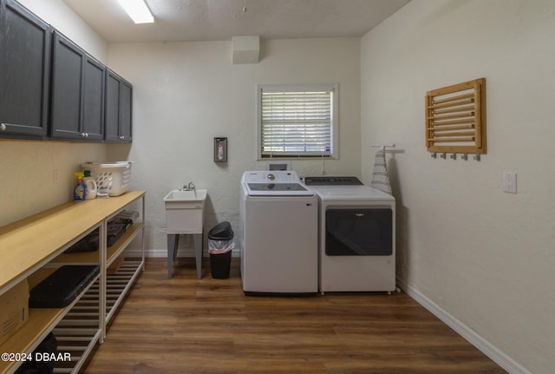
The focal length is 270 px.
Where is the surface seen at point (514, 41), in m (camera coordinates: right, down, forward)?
(1.37, -0.84, 1.55)

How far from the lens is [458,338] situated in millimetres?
1902

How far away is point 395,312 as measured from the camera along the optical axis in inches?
87.2

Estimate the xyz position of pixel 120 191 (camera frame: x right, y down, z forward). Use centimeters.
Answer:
(-160, 4, 274)

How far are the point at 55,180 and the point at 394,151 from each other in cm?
315

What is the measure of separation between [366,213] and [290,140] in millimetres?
1451

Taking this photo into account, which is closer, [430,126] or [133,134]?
[430,126]

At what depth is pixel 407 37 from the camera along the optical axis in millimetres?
2475

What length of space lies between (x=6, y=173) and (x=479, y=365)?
10.9 feet

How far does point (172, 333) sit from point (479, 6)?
3.08m

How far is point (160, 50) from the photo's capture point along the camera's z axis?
323cm

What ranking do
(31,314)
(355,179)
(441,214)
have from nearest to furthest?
1. (31,314)
2. (441,214)
3. (355,179)

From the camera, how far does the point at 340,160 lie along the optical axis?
3377mm

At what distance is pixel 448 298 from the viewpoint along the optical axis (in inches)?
81.3

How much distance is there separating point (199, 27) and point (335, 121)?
73.5 inches

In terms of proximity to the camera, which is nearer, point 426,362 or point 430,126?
point 426,362

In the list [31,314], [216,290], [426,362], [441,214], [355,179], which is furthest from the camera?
[355,179]

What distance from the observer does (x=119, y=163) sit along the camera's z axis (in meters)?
2.78

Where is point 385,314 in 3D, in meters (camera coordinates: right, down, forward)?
(0.88, 1.04, 2.19)

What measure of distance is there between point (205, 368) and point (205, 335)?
12.1 inches

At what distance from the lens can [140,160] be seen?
129 inches

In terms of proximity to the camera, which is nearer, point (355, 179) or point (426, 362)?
point (426, 362)

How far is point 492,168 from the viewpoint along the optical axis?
5.59 ft
